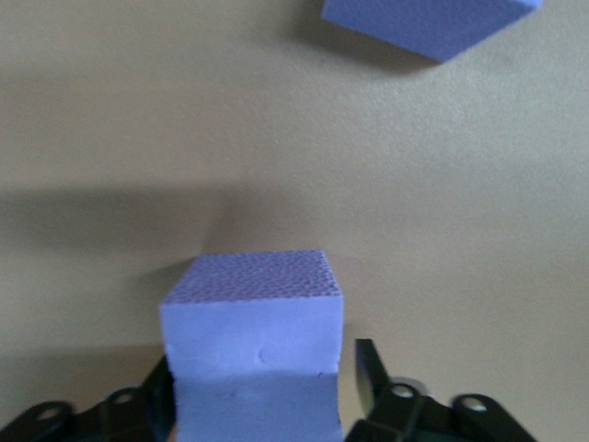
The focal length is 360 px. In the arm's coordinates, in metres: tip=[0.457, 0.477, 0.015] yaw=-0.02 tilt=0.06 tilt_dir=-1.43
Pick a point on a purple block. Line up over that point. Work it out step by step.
Purple block: at (253, 345)
Where the gripper would land: (273, 352)
Offset right in the picture ≈ -0.004 m
Offset up in the picture ≈ 0.027 m
Picture right, in the arm's axes = (cos(yaw), sin(yaw)) = (cos(-0.02), sin(-0.02)) = (1.000, -0.020)
Picture up, in the arm's axes = (-sin(yaw), cos(yaw)) = (0.020, 1.000)
Move = offset right * picture right + offset up * picture up = -0.004 * (1.000, -0.020) + 0.027 * (0.020, 1.000) = (-0.003, 0.027) m
Goal = tip + move = (0.457, 0.477) + (-0.003, 0.027) = (0.454, 0.504) m
Distance to move = sqrt((-0.003)^2 + 0.027^2) = 0.027 m
Lined up before the move (within 0.02 m)? 0.027 >= 0.02, so no
